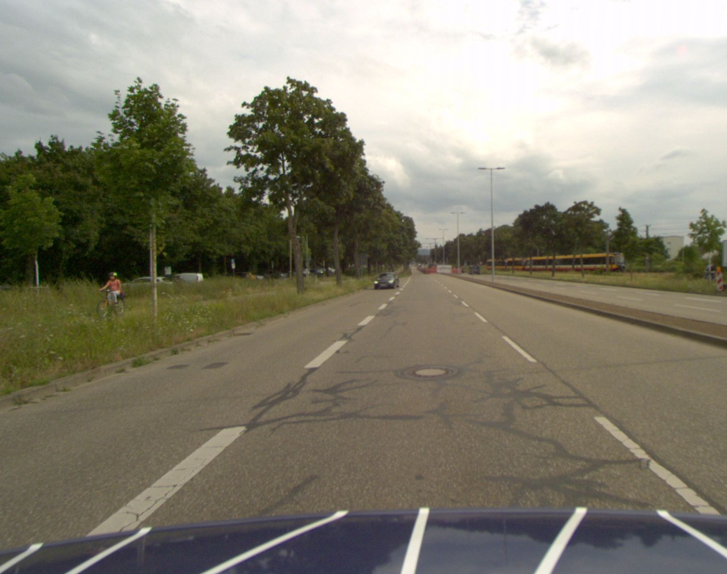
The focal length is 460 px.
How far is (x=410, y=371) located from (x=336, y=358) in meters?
2.01

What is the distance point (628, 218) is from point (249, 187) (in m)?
32.7

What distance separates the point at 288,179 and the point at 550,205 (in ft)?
160

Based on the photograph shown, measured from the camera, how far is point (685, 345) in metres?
8.66

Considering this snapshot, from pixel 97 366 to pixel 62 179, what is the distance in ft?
100

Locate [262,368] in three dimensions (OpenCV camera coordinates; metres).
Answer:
(-1.73, 1.47, 8.77)

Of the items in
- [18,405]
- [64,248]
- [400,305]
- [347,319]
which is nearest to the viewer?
[18,405]

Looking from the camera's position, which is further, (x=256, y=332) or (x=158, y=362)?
(x=256, y=332)

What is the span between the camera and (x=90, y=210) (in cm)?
3387

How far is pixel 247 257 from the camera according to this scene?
3058 inches

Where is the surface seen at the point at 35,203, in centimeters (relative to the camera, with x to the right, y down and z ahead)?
(-1318, -346, 2100)

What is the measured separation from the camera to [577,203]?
49.9 m

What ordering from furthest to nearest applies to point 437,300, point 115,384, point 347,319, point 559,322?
point 437,300 → point 347,319 → point 559,322 → point 115,384

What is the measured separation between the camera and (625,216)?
39365 millimetres

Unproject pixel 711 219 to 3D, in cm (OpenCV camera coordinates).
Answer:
(2327, -448, 2795)

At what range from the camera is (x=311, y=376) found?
7862 mm

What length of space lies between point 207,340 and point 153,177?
13.2 feet

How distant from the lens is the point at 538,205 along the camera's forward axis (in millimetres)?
63417

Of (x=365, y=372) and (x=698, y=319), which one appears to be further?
(x=698, y=319)

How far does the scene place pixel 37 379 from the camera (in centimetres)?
785

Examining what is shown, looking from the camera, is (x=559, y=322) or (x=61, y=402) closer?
(x=61, y=402)

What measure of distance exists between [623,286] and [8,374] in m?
42.2

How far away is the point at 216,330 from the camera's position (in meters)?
13.2
